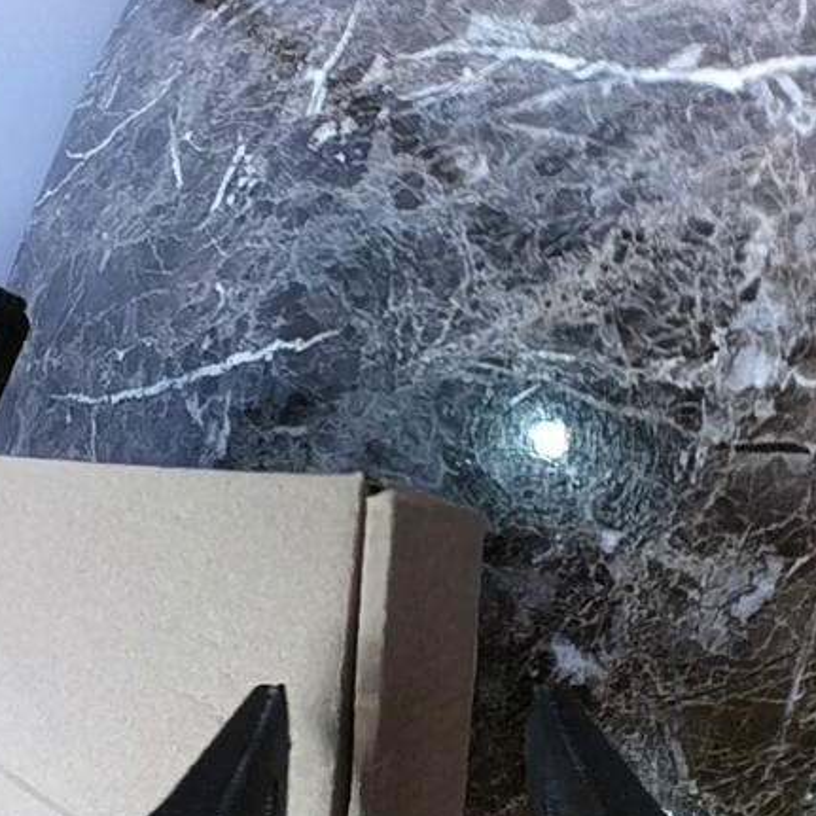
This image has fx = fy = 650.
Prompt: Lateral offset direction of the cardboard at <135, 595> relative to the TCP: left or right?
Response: Left

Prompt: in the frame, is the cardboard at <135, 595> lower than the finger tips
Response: No

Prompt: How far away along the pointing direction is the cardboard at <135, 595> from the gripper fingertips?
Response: 1.4 in

